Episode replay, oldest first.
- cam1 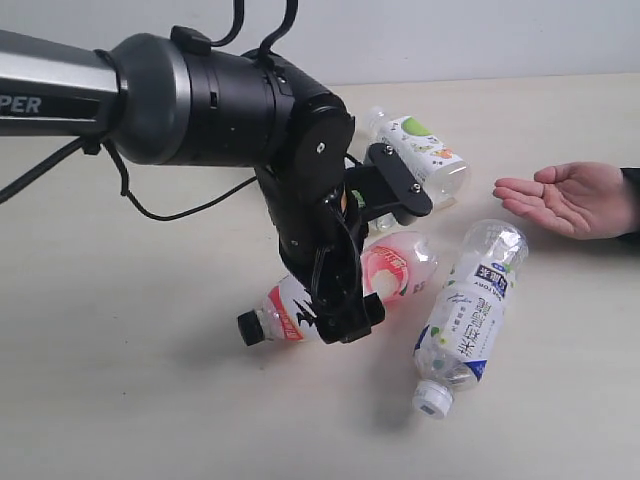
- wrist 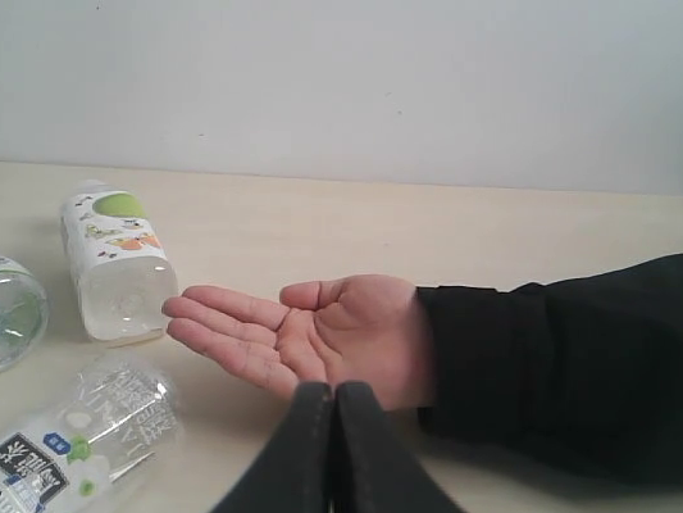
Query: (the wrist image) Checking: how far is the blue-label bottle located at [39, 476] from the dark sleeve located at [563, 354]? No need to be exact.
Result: My estimate is 25 centimetres.
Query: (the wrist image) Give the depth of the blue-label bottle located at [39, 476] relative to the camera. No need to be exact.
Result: The camera is 27 centimetres from the blue-label bottle located at [39, 476].
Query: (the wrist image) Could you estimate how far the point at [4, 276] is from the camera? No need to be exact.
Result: Maybe 38 centimetres.
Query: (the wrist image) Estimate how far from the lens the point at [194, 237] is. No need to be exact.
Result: 57 centimetres or so.
